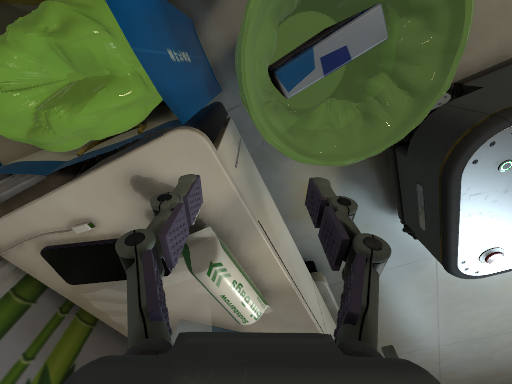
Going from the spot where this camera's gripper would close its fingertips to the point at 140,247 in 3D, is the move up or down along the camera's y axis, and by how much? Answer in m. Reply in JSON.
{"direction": "down", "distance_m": 0.017}

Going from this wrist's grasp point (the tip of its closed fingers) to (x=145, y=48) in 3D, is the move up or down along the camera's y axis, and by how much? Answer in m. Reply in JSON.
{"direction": "up", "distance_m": 0.158}

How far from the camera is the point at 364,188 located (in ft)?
2.159

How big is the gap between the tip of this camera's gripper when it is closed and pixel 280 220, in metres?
0.405

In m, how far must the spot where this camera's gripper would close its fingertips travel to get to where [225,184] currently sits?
0.108

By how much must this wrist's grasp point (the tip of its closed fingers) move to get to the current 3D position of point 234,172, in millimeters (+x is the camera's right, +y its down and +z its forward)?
(-30, -33, 167)

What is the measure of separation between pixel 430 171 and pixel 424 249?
55.8 centimetres

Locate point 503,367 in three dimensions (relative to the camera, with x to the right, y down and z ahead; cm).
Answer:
(156.7, 111.1, 135.2)

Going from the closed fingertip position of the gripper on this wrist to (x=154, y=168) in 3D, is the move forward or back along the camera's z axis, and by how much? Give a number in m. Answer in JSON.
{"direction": "forward", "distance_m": 0.091}

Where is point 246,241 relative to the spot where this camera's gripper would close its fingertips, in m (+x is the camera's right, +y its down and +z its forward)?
(-0.012, 0.062, 0.147)

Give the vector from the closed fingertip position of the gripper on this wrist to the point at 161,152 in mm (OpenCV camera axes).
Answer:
(-97, -46, 81)

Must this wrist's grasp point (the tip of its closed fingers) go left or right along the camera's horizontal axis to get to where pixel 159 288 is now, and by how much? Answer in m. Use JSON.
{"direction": "left", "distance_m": 0.034}

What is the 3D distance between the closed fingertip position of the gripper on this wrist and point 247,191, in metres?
0.196

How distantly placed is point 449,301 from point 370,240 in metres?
1.303

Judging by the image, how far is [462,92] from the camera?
1.454 ft

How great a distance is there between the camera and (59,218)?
26.4cm

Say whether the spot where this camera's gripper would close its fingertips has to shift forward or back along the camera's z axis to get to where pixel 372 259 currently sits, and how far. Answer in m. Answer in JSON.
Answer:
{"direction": "back", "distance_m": 0.055}

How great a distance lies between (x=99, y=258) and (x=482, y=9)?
836 mm

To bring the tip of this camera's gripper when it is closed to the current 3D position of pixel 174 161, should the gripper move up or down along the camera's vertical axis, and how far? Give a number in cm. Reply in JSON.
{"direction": "up", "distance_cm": 3.7}

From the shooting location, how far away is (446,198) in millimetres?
389
